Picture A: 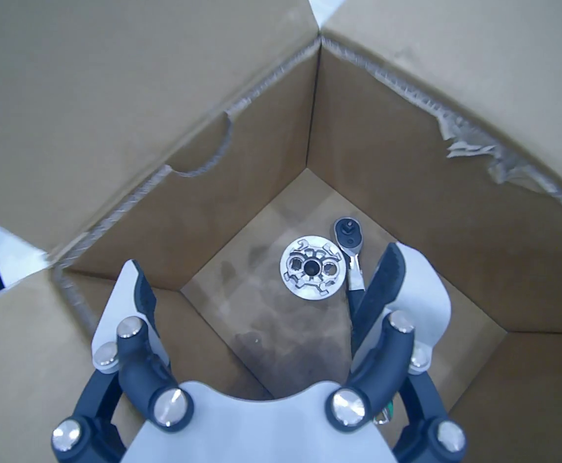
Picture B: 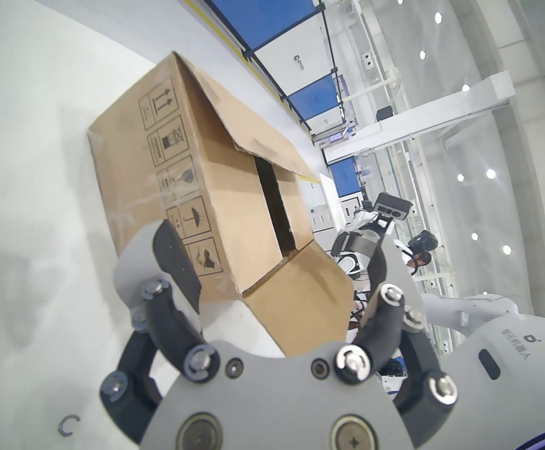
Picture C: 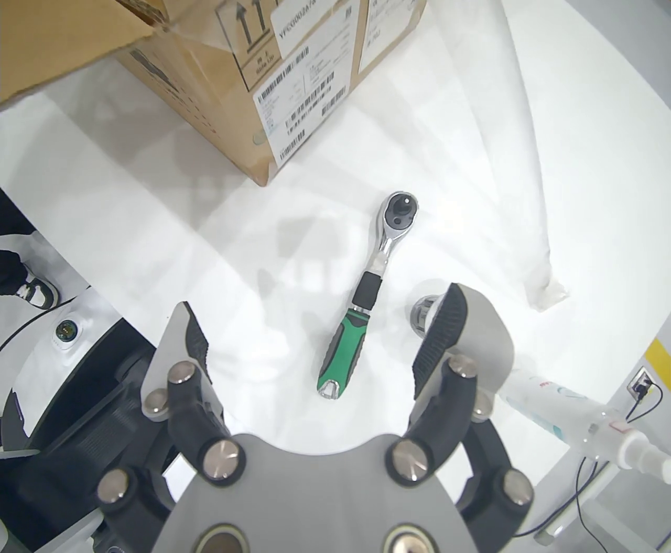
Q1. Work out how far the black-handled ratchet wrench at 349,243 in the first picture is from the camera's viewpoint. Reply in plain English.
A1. About 25 cm.

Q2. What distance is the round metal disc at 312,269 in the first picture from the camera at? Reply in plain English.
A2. Depth: 22 cm.

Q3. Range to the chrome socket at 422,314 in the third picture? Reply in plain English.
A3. Looks like 24 cm.

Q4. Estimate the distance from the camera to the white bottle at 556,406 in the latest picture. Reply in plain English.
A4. Somewhere near 19 cm.

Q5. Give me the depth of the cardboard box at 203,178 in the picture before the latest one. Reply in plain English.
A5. That's 18 cm.

